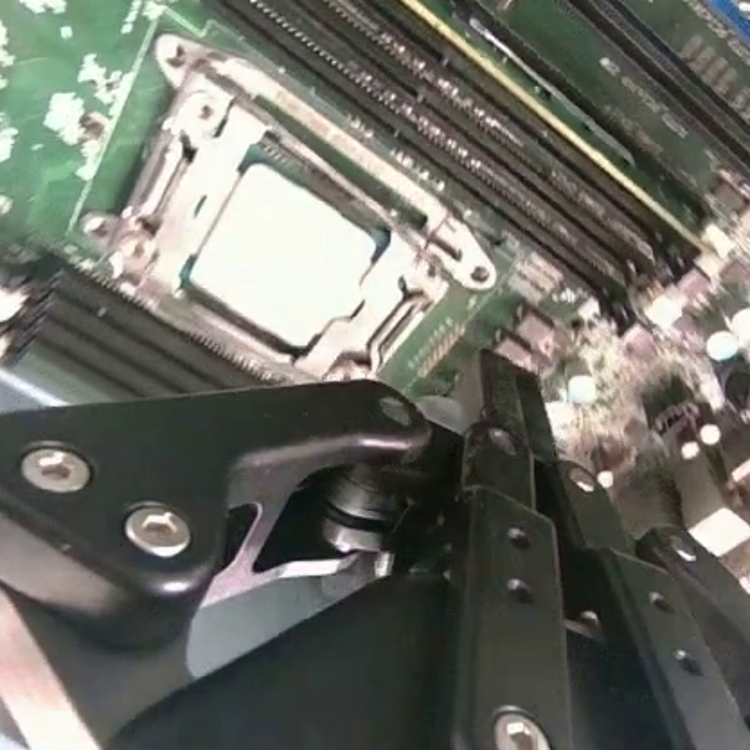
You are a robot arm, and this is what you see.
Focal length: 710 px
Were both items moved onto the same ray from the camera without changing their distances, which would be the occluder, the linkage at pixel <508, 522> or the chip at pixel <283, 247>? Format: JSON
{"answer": "the linkage"}

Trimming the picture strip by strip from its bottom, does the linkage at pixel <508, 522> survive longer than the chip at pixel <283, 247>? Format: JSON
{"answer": "no"}

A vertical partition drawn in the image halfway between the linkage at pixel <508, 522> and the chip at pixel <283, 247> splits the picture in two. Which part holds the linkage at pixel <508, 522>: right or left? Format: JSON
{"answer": "right"}

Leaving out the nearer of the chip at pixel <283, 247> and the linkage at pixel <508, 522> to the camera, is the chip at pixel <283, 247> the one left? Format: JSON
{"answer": "yes"}

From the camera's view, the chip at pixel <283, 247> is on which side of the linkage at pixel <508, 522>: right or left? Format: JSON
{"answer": "left"}

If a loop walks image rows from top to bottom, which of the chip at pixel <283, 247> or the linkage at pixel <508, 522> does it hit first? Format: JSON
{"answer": "the chip"}

